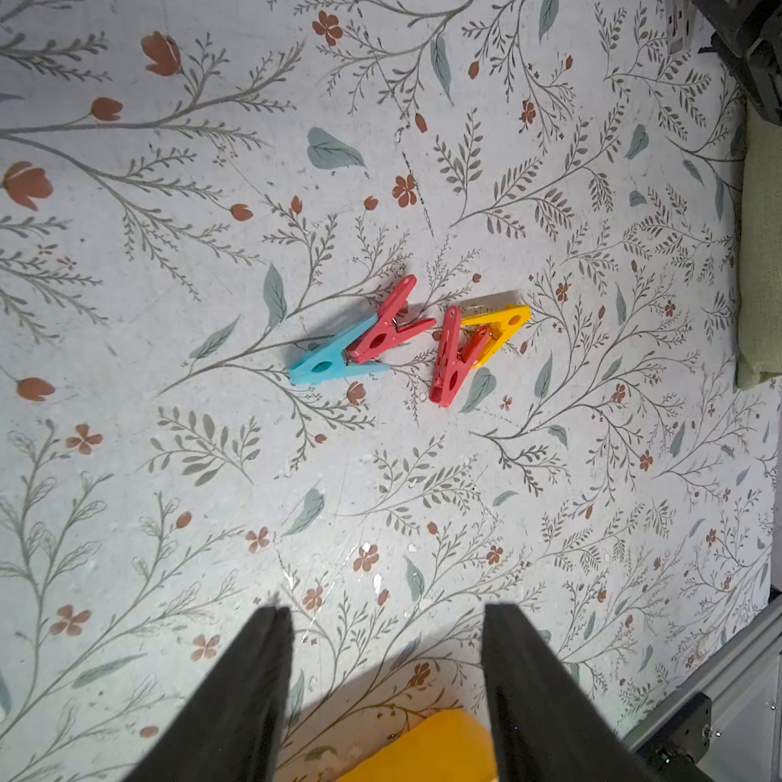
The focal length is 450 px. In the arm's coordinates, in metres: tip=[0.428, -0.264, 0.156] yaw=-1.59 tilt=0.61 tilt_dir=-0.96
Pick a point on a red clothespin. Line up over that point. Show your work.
Red clothespin: at (386, 334)
Where the gripper would land: (247, 444)
Gap right in the picture ~ 0.073 m
Gap up in the picture ~ 0.050 m
Picture right, in the arm's axes = (cos(yaw), sin(yaw)) = (cos(-1.59), sin(-1.59)) = (-0.019, -1.000)
Picture up, in the arm's axes = (-sin(yaw), cos(yaw)) = (1.000, -0.019)
Move = gap right * picture right + gap up * picture up = 0.073 * (-0.019, -1.000) + 0.050 * (1.000, -0.019) = (0.049, -0.074) m
Goal = tip + move = (0.428, -0.264) + (0.049, -0.074) = (0.477, -0.338) m
Length of the move = sqrt(0.049**2 + (-0.074)**2) = 0.089 m
Lined up before the move (within 0.02 m)? 0.089 >= 0.02, so no
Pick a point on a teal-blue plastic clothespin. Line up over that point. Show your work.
Teal-blue plastic clothespin: at (323, 365)
Where the gripper would land: (247, 444)
Gap right in the picture ~ 0.038 m
Gap up in the picture ~ 0.036 m
Picture right, in the arm's axes = (cos(yaw), sin(yaw)) = (cos(-1.59), sin(-1.59)) = (-0.019, -1.000)
Picture up, in the arm's axes = (-sin(yaw), cos(yaw)) = (1.000, -0.019)
Move = gap right * picture right + gap up * picture up = 0.038 * (-0.019, -1.000) + 0.036 * (1.000, -0.019) = (0.035, -0.039) m
Goal = tip + move = (0.428, -0.264) + (0.035, -0.039) = (0.463, -0.303) m
Length of the move = sqrt(0.035**2 + (-0.039)**2) = 0.052 m
Lined up before the move (within 0.02 m)? 0.052 >= 0.02, so no
